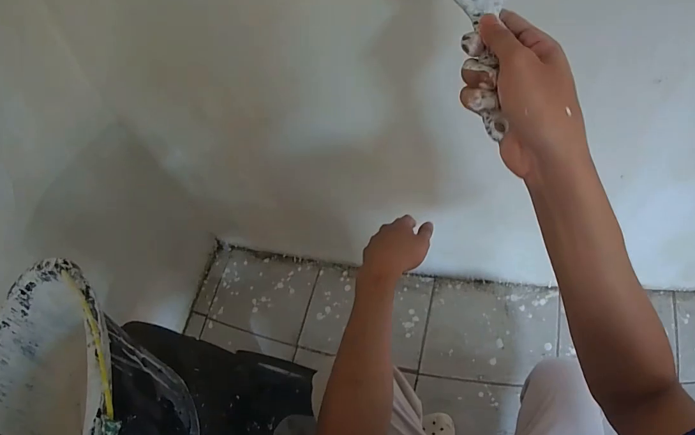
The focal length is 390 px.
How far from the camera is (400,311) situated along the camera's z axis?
0.917 m

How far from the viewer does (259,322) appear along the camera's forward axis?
39.29 inches

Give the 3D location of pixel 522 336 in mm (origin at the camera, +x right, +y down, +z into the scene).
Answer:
(378, 278, 790)

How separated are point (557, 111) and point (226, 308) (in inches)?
40.41

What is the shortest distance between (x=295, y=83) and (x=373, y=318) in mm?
321

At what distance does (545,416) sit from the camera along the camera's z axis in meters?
0.496

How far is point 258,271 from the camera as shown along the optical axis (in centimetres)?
108.9

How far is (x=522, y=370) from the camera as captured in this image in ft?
2.481

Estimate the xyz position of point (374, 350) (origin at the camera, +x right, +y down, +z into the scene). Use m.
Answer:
(0.022, 0.132, 0.376)

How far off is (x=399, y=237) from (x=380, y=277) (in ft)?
0.269

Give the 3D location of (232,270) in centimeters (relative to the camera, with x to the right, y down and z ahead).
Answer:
(-34.4, 15.7, 112.2)

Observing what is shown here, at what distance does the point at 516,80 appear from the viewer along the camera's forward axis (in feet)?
0.665

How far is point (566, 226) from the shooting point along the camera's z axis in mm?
222

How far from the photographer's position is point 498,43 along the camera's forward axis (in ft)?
0.726

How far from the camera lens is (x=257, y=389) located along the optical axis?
52.3 cm
